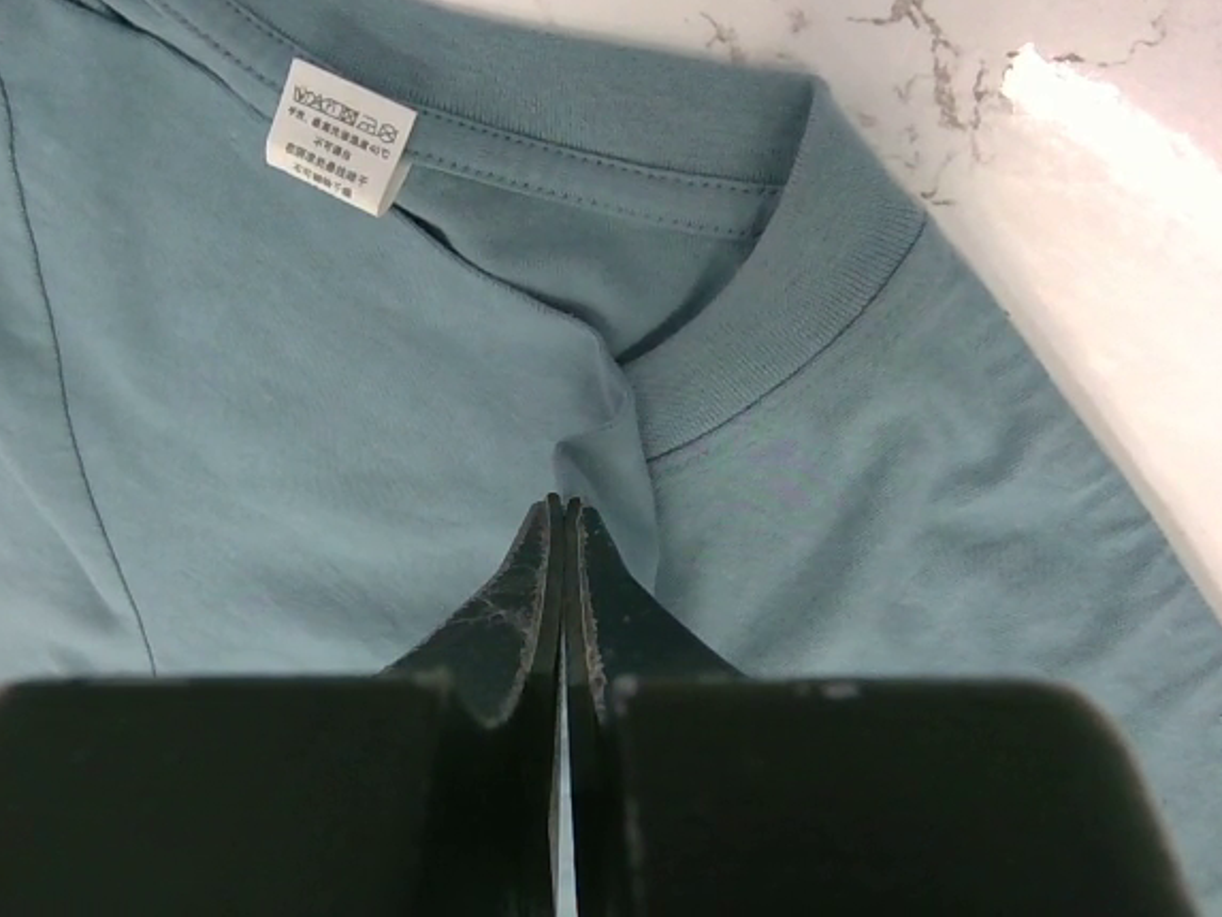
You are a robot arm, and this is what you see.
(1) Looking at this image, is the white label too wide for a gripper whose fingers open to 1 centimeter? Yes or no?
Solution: Yes
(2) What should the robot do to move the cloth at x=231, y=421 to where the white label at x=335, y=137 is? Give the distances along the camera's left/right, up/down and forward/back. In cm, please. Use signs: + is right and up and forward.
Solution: (4.4, 5.3, -6.0)
